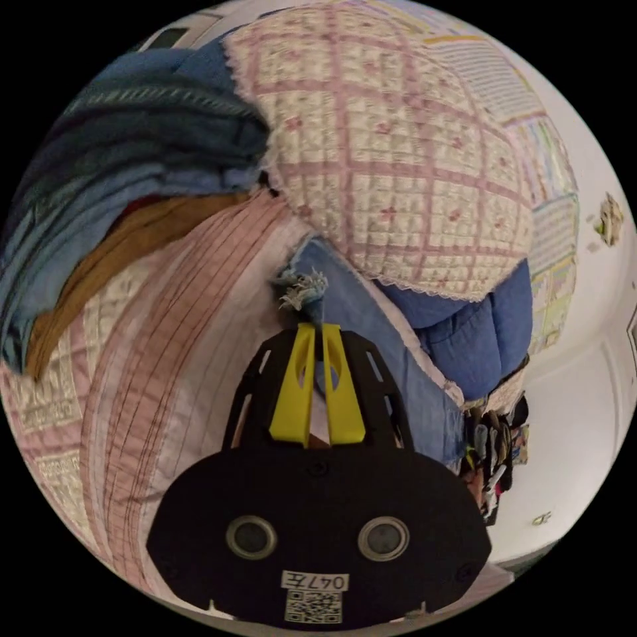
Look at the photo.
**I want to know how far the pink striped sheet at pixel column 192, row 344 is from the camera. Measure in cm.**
~20.7 centimeters.

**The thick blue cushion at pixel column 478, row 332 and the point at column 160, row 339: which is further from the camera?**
The thick blue cushion at pixel column 478, row 332.

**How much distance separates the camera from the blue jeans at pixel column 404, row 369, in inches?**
~23.4 inches.

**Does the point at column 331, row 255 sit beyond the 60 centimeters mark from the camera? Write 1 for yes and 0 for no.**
0

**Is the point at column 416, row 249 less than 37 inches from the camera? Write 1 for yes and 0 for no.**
1

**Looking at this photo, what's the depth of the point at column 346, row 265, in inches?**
~19.7 inches.

